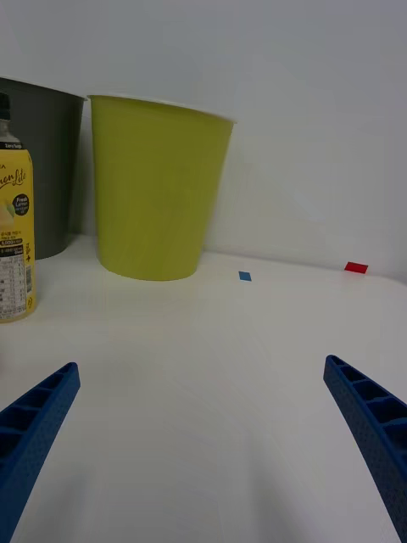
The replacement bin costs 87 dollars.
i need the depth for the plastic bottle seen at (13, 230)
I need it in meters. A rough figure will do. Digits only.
0.30
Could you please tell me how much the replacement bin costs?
87 dollars
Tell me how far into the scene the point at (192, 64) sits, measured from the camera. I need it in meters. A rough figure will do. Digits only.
0.51
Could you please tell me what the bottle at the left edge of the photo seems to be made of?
The bottle seems to be made of plastic.
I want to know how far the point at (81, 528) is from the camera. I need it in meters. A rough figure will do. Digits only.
0.17
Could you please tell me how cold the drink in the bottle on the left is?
I'm sorry, but I can't tell the drink's temperature from a photo.
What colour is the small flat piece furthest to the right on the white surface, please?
The small flat piece furthest to the right is red.
